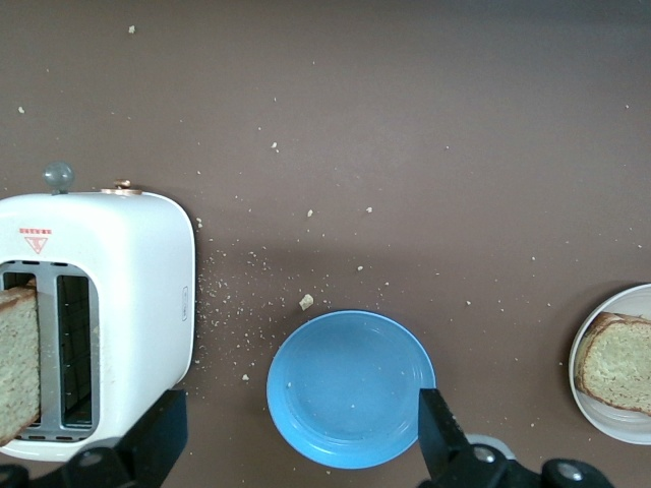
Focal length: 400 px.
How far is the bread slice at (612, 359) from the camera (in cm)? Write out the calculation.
Physical size: about 11.2 cm
Opposite edges: (612, 313), (612, 406)
Size in pixels = 406 - 313 = 93 px
Depth = focal length * physical size / size in pixels = 400 * 11.2 / 93 = 48.2 cm
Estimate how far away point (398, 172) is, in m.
0.447
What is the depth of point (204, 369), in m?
0.480
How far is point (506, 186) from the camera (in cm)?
44.9
